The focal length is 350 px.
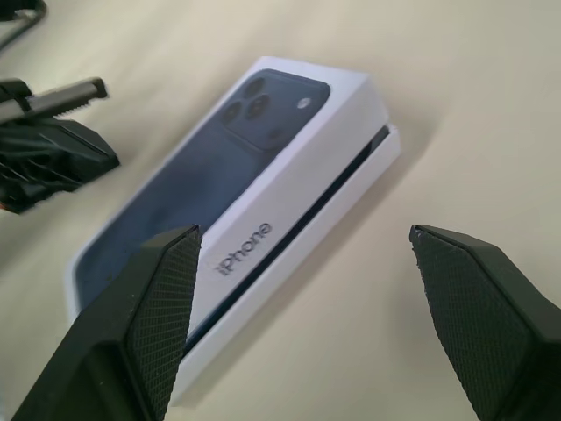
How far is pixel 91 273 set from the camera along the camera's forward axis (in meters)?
0.17

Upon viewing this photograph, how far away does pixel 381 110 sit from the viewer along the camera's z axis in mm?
151

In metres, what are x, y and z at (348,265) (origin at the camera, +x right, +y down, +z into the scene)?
(0.033, 0.025, 0.157)

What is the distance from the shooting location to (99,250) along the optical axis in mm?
180

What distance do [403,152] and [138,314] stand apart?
5.80 inches

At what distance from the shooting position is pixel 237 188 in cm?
14.8

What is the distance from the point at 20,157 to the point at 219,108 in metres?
0.11

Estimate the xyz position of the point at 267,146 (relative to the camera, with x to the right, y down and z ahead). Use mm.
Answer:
(-3, -27, 150)

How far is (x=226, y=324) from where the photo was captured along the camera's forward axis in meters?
0.16

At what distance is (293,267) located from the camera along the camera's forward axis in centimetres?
16.7

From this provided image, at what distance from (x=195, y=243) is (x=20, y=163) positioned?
152 mm

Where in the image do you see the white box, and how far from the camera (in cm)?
[288,264], 16.4 cm

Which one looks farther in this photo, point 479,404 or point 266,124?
point 266,124

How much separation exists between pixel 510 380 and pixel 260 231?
0.10 m

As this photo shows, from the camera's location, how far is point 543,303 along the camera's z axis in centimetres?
6.3

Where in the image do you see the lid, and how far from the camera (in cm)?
[294, 167], 14.0 cm

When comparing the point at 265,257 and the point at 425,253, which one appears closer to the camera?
the point at 425,253

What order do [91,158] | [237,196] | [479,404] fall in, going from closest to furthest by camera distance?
1. [479,404]
2. [237,196]
3. [91,158]

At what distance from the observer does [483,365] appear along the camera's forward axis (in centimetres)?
6.9
